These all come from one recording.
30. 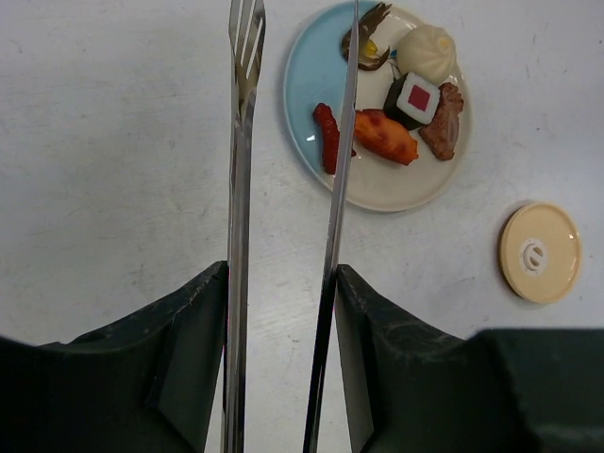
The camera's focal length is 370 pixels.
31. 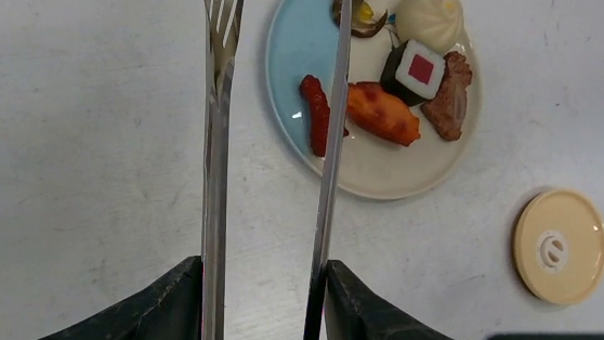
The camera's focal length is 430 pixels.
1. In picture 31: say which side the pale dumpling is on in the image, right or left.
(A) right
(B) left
A
